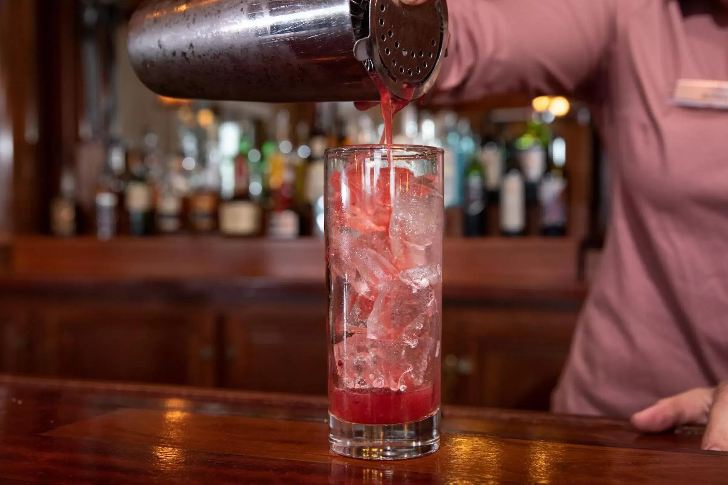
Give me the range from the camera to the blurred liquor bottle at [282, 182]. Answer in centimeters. Depth: 234.9 cm.
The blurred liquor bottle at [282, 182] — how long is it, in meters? Somewhere around 0.290 m.
